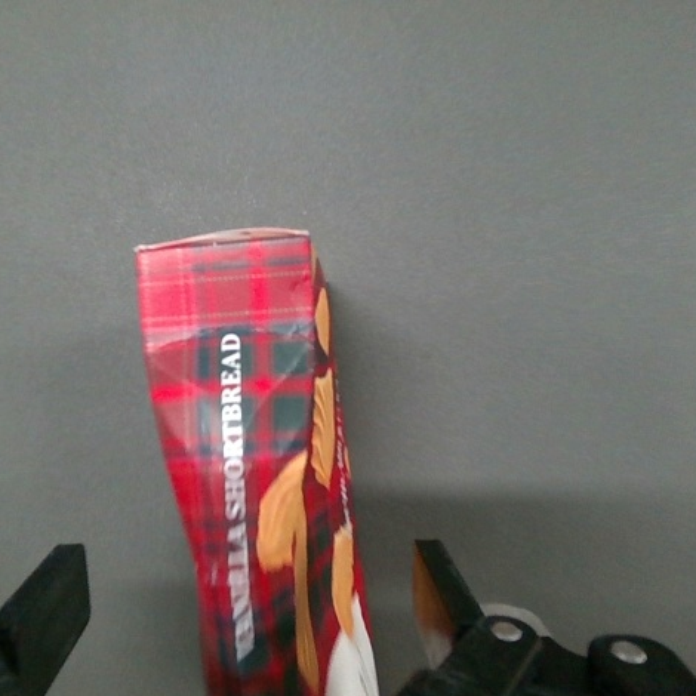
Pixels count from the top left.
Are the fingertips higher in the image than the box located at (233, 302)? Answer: No
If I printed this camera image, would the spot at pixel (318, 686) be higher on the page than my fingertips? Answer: No
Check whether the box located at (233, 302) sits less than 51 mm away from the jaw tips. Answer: No
